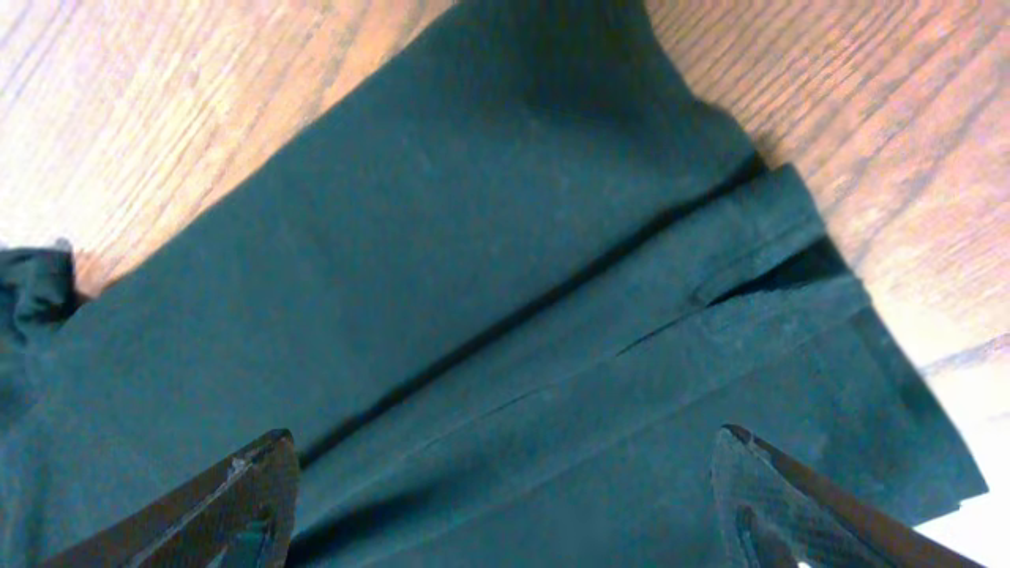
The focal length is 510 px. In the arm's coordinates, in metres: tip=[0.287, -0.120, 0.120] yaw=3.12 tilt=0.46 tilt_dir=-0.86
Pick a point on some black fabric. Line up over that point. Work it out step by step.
Black fabric: at (516, 283)
Going straight down, the gripper lands at: (599, 339)
Offset right in the picture ≈ -0.036 m
Offset up in the picture ≈ 0.022 m
Picture right, in the arm's axes = (cos(yaw), sin(yaw)) = (cos(3.12), sin(3.12)) = (-1.000, 0.022)
Picture up, in the arm's axes = (-sin(yaw), cos(yaw)) = (-0.022, -1.000)
Move = offset right × picture right + offset up × picture up = -0.036 × (-1.000, 0.022) + 0.022 × (-0.022, -1.000) = (0.036, -0.023) m
Target = tip + move = (0.287, -0.120) + (0.036, -0.023) = (0.323, -0.143) m
Length of the move = √(0.036² + (-0.023)²) = 0.043 m
Already lined up (within 0.02 m)? 0.043 ≥ 0.02, so no
